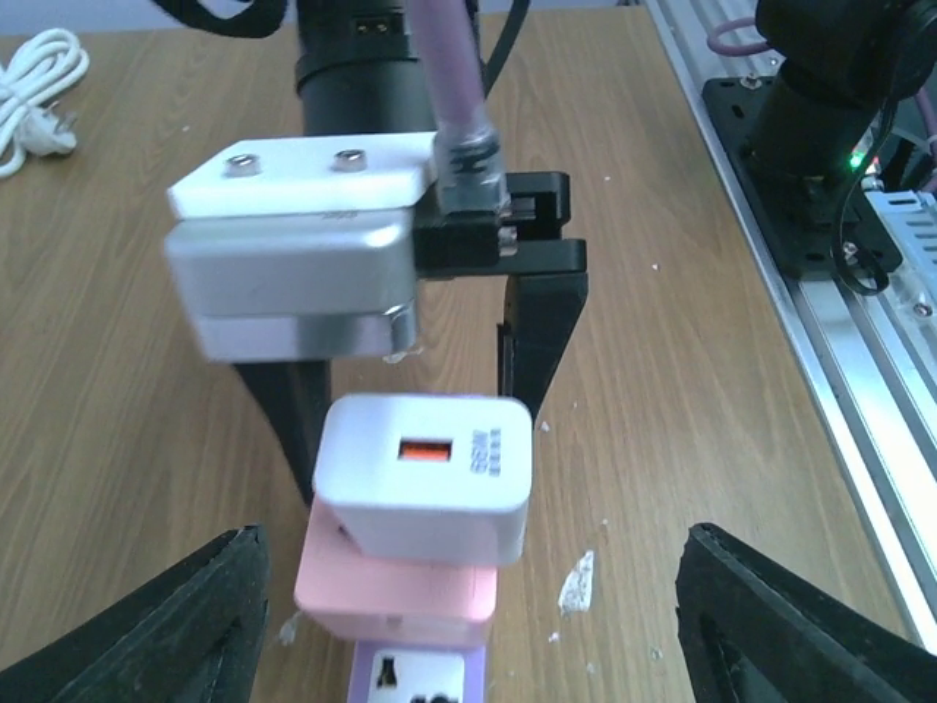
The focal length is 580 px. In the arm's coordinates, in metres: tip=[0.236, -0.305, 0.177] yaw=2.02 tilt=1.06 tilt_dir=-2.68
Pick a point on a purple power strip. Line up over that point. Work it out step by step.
Purple power strip: pixel (407, 678)
Where the gripper would land: (480, 643)
Gap right in the picture: about -0.026 m
Gap up in the picture: about -0.005 m
Picture right, in the arm's axes = (cos(yaw), sin(yaw)) = (cos(2.02), sin(2.02)) = (-0.434, 0.901)
Picture up, in the arm's axes = (-sin(yaw), cos(yaw)) = (-0.901, -0.434)
Move = gap right * picture right + gap up * picture up = -0.026 * (-0.434, 0.901) + (-0.005) * (-0.901, -0.434) = (0.016, -0.021) m
New position = tip + move = (0.236, -0.305) + (0.016, -0.021) = (0.252, -0.326) m
Distance to move = sqrt(0.016^2 + (-0.021)^2) = 0.026 m
Lined up to begin with (within 0.02 m)? 0.026 >= 0.02, so no
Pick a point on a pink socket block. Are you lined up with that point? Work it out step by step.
Pink socket block: pixel (397, 593)
Where the gripper would land: (480, 643)
Gap right in the picture: about -0.023 m
Gap up in the picture: about 0.011 m
Picture right, in the arm's axes = (cos(yaw), sin(yaw)) = (cos(2.02), sin(2.02)) = (-0.434, 0.901)
Picture up, in the arm's axes = (-sin(yaw), cos(yaw)) = (-0.901, -0.434)
Move = gap right * picture right + gap up * picture up = -0.023 * (-0.434, 0.901) + 0.011 * (-0.901, -0.434) = (0.000, -0.025) m
New position = tip + move = (0.236, -0.305) + (0.000, -0.025) = (0.236, -0.330) m
Distance to move = sqrt(0.000^2 + (-0.025)^2) = 0.025 m
Lined up (within 0.02 m)? 0.025 >= 0.02, so no
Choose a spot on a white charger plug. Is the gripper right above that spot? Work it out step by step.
White charger plug: pixel (426, 475)
Where the gripper would land: (480, 643)
Gap right in the picture: about -0.011 m
Gap up in the picture: about 0.026 m
Picture right, in the arm's axes = (cos(yaw), sin(yaw)) = (cos(2.02), sin(2.02)) = (-0.434, 0.901)
Picture up, in the arm's axes = (-sin(yaw), cos(yaw)) = (-0.901, -0.434)
Move = gap right * picture right + gap up * picture up = -0.011 * (-0.434, 0.901) + 0.026 * (-0.901, -0.434) = (-0.019, -0.021) m
New position = tip + move = (0.236, -0.305) + (-0.019, -0.021) = (0.217, -0.326) m
Distance to move = sqrt((-0.019)^2 + (-0.021)^2) = 0.028 m
Lined up (within 0.02 m)? 0.028 >= 0.02, so no
